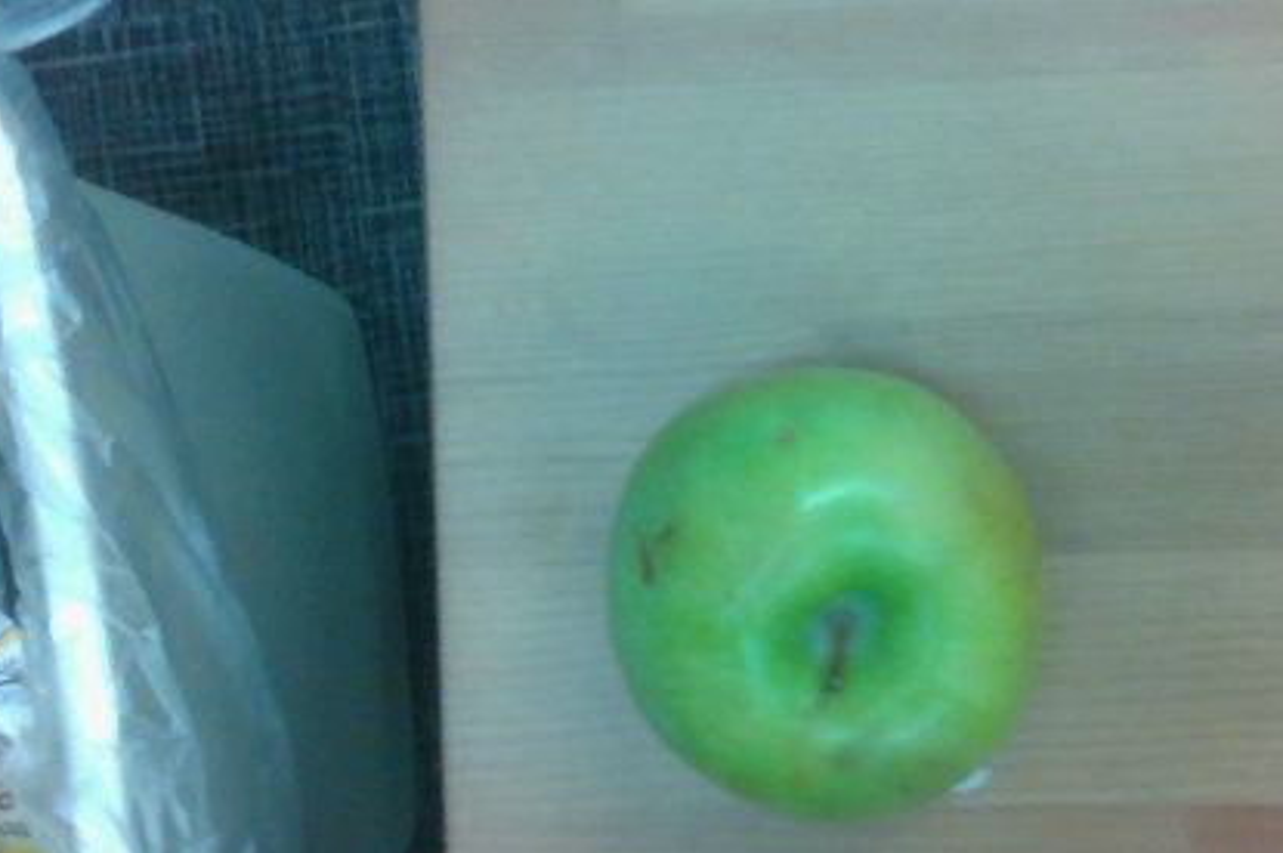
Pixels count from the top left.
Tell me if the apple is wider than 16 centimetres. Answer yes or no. No.
